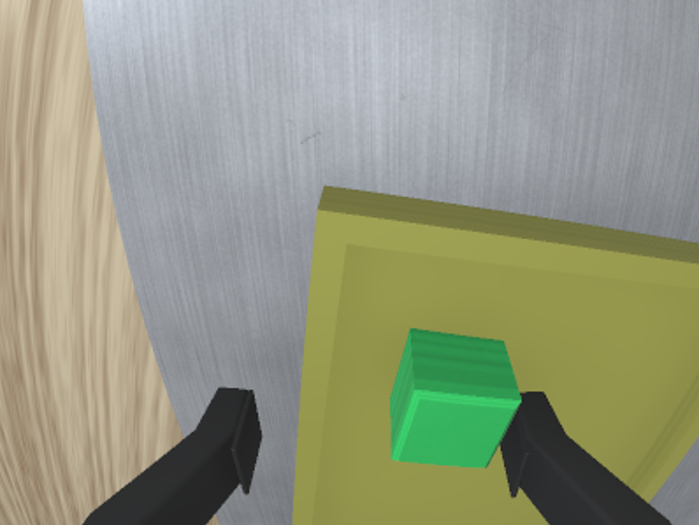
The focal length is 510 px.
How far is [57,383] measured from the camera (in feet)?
0.51

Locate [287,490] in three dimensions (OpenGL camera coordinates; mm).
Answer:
(-23, -82, -172)

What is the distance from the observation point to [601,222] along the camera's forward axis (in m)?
0.11

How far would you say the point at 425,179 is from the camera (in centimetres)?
11.2

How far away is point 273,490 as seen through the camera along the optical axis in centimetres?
17.3

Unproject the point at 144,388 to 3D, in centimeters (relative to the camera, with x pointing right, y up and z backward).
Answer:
(-6.5, -4.0, -15.1)

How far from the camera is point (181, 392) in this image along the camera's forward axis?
0.15 metres

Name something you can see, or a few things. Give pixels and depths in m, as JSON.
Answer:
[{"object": "block", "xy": [452, 399], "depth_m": 0.107}, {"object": "tray", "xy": [559, 341], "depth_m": 0.129}]

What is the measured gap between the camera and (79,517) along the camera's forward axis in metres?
0.20

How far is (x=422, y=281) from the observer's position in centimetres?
12.1

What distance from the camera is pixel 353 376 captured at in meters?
0.14
